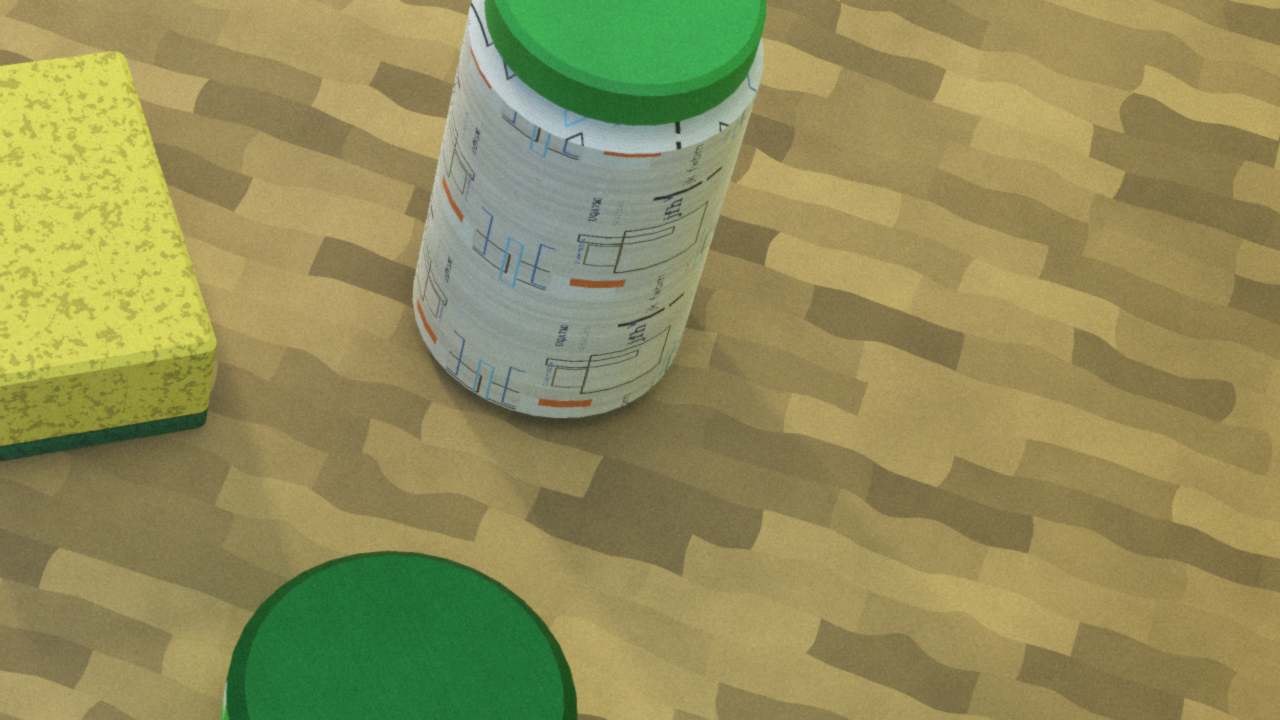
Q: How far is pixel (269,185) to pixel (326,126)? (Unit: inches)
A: Close to 1.1 inches.
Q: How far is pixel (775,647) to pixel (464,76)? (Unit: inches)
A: Close to 6.7 inches.
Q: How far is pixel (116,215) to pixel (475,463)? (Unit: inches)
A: Close to 4.5 inches.
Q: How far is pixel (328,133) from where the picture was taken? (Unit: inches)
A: The camera is 39.9 inches from pixel (328,133).
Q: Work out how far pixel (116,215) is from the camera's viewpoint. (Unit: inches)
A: Its depth is about 36.9 inches.
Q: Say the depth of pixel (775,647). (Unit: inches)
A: 36.9 inches.
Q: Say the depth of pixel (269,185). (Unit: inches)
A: Somewhere near 39.3 inches.
